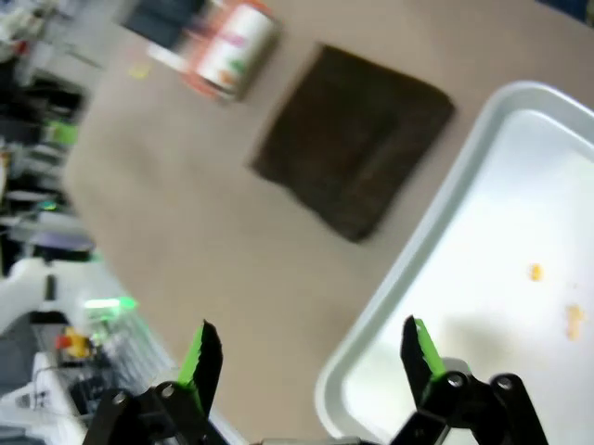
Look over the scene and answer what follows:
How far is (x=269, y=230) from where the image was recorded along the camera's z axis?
13.95 inches

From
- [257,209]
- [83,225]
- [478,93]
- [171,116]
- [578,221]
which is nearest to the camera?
[578,221]

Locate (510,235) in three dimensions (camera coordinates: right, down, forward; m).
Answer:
(0.175, 0.005, 0.239)

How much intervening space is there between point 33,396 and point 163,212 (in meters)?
0.82

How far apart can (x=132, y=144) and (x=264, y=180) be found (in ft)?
0.97

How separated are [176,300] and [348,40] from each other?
1.242ft

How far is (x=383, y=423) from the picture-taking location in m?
0.26

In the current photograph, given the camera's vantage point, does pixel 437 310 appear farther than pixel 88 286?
No

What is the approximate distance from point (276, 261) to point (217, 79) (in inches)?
8.59

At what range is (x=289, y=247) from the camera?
0.34 m

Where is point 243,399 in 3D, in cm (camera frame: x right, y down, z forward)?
(-5.9, 18.8, 34.1)

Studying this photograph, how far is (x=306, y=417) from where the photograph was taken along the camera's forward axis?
0.30 metres

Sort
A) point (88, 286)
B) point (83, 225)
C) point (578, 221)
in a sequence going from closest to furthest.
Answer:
point (578, 221), point (83, 225), point (88, 286)

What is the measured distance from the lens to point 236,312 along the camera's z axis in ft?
1.19

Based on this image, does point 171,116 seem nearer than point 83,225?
Yes

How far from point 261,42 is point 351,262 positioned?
0.926ft

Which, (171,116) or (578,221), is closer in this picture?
(578,221)

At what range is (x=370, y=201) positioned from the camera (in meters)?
0.29

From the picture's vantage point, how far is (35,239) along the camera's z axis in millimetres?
1749

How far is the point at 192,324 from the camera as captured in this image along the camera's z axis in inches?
15.41

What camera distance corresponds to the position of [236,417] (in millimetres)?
342

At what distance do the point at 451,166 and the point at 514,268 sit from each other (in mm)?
103

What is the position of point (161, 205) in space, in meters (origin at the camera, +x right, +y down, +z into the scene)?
(-0.189, -0.034, 0.449)
